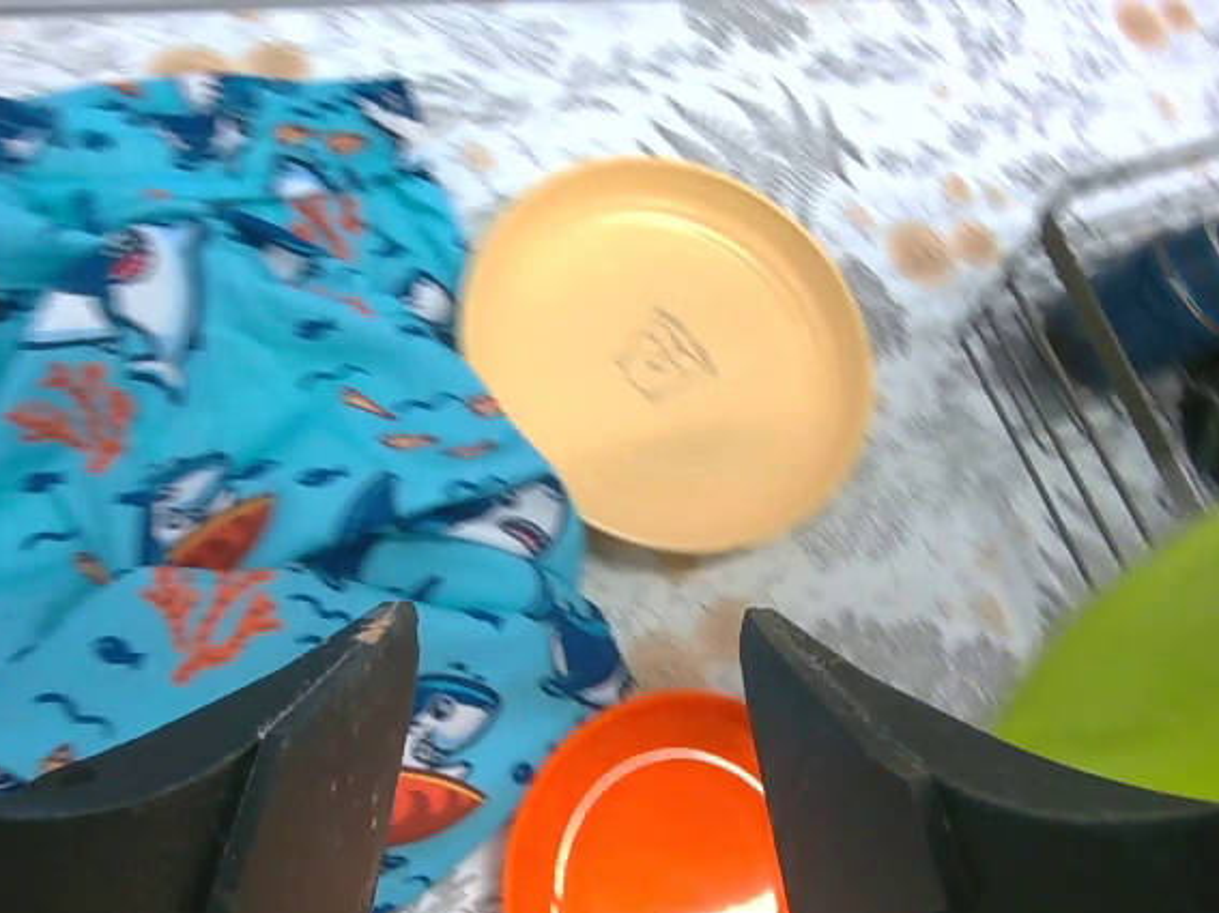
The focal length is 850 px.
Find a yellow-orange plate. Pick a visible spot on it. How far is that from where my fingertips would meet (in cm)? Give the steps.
Where the fingertips would meet: at (577, 625), depth ≈ 14.9 cm
Yellow-orange plate: at (667, 355), depth ≈ 41.1 cm
Ahead = object depth − fingertip depth = 41.1 − 14.9 = 26.2 cm
Right of the fingertips ≈ 4.1 cm
Down from the fingertips ≈ -10.0 cm
Straight-line distance = √(ahead² + right² + down²) = √(26.2² + 4.1² + (-10.0)²) = 28.3 cm
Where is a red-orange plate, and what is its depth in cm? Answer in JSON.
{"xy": [656, 881], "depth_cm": 34.6}
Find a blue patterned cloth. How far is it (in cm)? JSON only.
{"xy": [175, 411], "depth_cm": 31.7}
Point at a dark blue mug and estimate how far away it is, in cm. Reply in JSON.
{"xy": [1172, 301], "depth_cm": 38.2}
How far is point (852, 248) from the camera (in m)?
0.46
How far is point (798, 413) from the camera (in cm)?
41.8
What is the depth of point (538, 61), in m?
0.45
